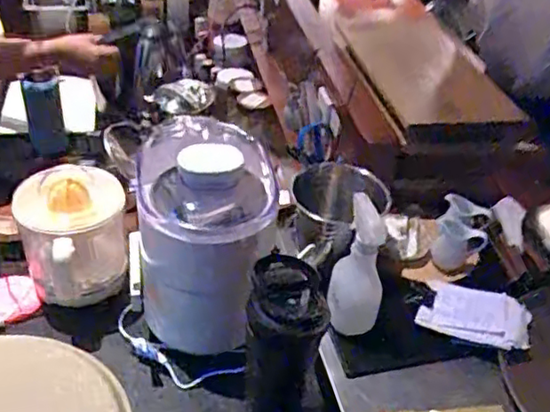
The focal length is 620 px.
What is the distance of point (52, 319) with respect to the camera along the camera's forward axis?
2.909ft

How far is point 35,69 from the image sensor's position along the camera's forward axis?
1.354 m

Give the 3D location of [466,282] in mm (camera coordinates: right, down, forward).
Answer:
(311, 125, 984)

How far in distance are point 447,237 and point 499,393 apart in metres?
0.271

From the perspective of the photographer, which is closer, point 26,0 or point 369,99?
point 369,99

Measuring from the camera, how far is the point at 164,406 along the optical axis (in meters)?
0.798

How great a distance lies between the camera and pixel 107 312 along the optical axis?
2.904ft

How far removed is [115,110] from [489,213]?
1073 mm

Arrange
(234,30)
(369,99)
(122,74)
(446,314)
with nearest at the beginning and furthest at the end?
(446,314) < (369,99) < (122,74) < (234,30)

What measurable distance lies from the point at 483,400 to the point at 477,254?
0.249 metres

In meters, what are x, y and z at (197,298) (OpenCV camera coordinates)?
(-0.101, 0.122, 0.817)

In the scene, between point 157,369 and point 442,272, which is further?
point 442,272

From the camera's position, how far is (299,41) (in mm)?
1702

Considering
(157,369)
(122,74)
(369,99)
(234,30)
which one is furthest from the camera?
(234,30)

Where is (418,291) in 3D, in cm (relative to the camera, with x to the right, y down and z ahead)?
(22.6, 13.5, 96.1)

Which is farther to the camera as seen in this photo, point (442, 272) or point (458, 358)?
point (442, 272)

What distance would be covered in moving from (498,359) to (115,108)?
123.1 cm

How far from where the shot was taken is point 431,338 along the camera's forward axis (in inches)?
35.31

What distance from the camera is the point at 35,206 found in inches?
32.72

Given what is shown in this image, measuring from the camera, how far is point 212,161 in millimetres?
736

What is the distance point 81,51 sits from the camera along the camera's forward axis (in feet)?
4.378

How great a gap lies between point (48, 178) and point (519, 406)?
2.293 ft

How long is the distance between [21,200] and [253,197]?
31.1 centimetres
